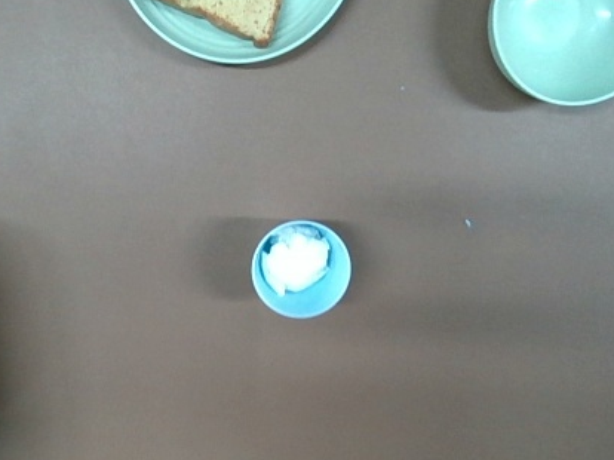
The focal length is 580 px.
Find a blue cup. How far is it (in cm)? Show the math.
Location: (307, 303)
Edges: (252, 269), (350, 269)
Apparent span = 350 - 252 = 98 px
Actual span ≈ 7.9 cm
Distance from the camera = focal length · actual span / apparent span = 580 · 7.9 / 98 = 46.8 cm
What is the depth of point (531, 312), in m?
0.539
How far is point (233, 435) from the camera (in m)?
0.581
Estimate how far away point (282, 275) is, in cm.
48.6
